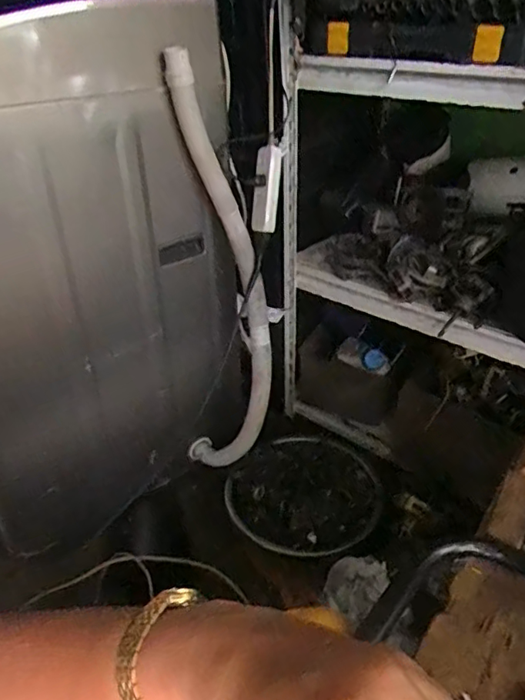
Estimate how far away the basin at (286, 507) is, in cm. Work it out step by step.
Endpoints: (223, 497), (384, 497)
True span ~ 31.6 cm
Span in pixels = 384 - 223 = 161 px
Focal length ~ 540 px
Distance = focal length * true span / span in pixels = 540 * 31.6 / 161 = 106.0 cm
